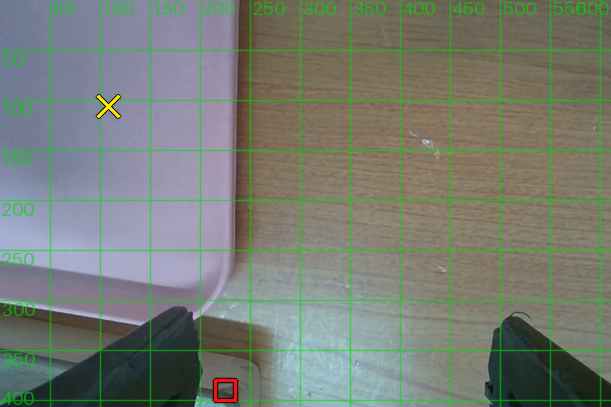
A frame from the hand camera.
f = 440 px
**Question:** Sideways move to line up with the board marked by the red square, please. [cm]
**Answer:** 4.6 cm left

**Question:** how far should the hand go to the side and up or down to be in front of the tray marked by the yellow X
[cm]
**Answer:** 9.4 cm left / 2.6 cm up

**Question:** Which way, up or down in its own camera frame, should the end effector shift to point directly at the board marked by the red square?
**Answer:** down

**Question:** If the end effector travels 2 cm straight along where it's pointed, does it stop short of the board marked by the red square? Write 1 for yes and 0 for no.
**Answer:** 1

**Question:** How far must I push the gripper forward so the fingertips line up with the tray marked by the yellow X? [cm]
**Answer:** 9.2 cm

